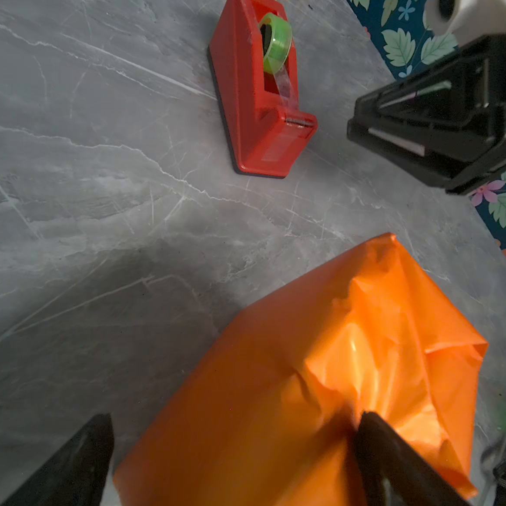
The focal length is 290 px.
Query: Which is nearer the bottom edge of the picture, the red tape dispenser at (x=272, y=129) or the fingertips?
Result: The fingertips are closer to the bottom edge than the red tape dispenser at (x=272, y=129).
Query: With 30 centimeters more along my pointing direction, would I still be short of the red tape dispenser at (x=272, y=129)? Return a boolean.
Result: false
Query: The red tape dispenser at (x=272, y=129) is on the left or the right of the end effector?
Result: I'd say right.
